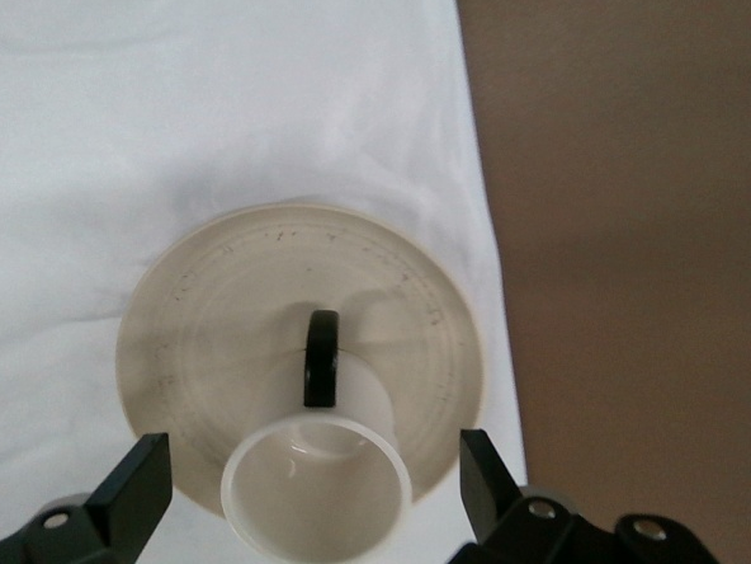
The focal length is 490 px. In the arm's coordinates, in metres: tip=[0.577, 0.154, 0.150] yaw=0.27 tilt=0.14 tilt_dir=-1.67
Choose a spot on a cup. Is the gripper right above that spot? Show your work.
Cup: at (315, 480)
Where the gripper would land: (335, 325)
Offset right in the image ≈ -0.019 m
Offset up in the image ≈ -0.126 m
Image right, in the arm's axes = (cos(yaw), sin(yaw)) = (cos(0.27), sin(0.27)) = (0.964, 0.267)
Image up, in the arm's axes = (-sin(yaw), cos(yaw)) = (-0.267, 0.964)
Move = offset right · image right + offset up · image up = -0.019 · (0.964, 0.267) + (-0.126) · (-0.267, 0.964) = (0.015, -0.127) m
Target = tip + move = (0.577, 0.154) + (0.015, -0.127) = (0.592, 0.027) m
Distance to move = √(0.015² + (-0.127)²) = 0.128 m
Lined up (within 0.02 m)? 0.128 ≥ 0.02, so no
